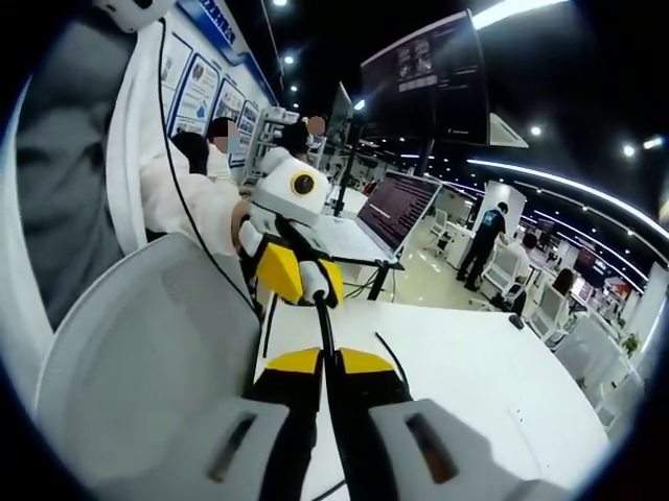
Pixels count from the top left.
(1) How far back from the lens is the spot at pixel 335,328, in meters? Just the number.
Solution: 0.50
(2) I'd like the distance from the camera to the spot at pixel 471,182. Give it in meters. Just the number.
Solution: 4.83
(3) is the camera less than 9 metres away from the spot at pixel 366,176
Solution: Yes
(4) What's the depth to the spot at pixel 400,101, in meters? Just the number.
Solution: 0.55
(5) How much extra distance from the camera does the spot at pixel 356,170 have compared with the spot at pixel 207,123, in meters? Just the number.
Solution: 2.85
